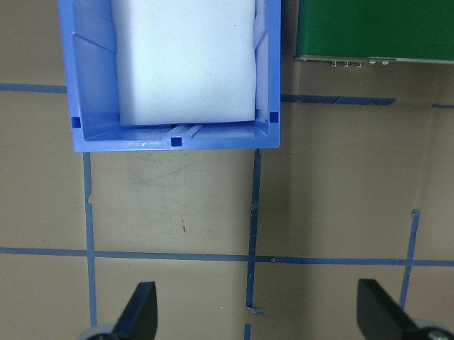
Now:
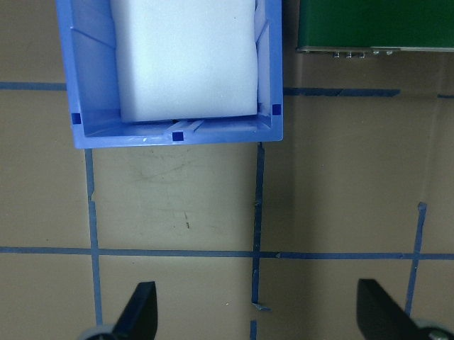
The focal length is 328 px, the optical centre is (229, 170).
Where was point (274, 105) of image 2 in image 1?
[271, 113]
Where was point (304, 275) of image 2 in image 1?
[299, 280]
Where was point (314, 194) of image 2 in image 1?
[310, 200]
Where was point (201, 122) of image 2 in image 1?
[199, 128]
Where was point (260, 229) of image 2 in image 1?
[256, 234]
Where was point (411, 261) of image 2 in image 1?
[404, 267]
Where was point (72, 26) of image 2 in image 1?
[73, 31]
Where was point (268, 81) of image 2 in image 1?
[266, 88]
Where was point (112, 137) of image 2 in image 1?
[111, 141]
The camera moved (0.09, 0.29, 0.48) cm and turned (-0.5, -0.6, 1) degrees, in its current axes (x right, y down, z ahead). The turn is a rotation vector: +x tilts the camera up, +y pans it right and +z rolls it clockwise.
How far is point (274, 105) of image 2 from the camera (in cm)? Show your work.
Same point in image 1: (271, 113)
Lens distortion: small
Without the rotation = (271, 113) rotated by (0.5, 0.6, -1) degrees = (274, 109)
Shift in y = 109 - 105 = 4 px, too small to triangulate
Estimated depth: about 31.1 cm
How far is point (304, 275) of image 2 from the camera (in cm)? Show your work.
Same point in image 1: (299, 280)
Lens distortion: small
Without the rotation = (299, 280) rotated by (0.5, 0.6, -1) degrees = (304, 276)
Shift in y = 276 - 275 = 1 px, too small to triangulate
Estimated depth: about 49.8 cm
